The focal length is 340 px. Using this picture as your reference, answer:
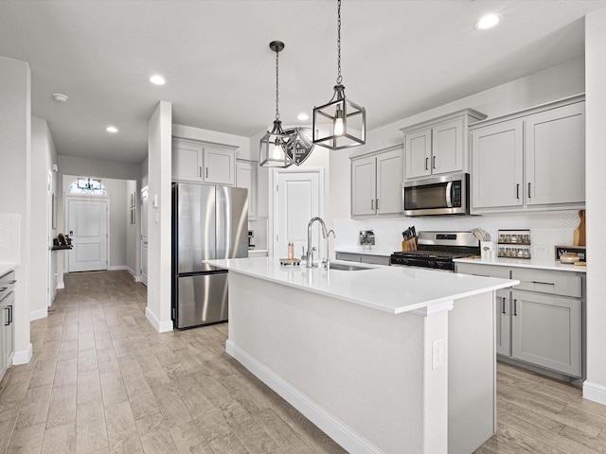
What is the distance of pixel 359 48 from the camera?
284 centimetres

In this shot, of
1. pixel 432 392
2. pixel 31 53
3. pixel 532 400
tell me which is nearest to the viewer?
pixel 432 392

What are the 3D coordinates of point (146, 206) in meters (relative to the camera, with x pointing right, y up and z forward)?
(-3.18, 0.41, 6.94)

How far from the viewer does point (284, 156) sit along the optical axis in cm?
256

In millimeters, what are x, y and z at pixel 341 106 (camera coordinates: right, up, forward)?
(213, 671, 1899)

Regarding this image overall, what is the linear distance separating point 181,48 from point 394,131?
3.01 m

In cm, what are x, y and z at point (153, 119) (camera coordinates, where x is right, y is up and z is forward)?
(-192, 138, 440)

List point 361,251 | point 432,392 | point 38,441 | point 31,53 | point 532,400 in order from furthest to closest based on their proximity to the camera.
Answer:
1. point 361,251
2. point 31,53
3. point 532,400
4. point 38,441
5. point 432,392

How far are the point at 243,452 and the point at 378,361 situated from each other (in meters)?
0.91

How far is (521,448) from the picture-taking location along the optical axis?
1.88 m

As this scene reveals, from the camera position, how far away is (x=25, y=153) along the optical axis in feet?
10.1

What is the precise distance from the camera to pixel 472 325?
1.83m

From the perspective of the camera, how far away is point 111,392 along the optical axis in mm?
2541

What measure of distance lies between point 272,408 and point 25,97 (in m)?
3.42

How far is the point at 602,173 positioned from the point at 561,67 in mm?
1352

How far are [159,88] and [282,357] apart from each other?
9.92 feet

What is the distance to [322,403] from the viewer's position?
6.81 ft

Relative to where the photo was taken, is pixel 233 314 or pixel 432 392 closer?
pixel 432 392

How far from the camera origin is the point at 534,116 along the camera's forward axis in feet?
9.86

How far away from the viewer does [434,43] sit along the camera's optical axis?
277 cm

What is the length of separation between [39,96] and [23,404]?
331 cm

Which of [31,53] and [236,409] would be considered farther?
[31,53]

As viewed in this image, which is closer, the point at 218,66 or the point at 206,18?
the point at 206,18
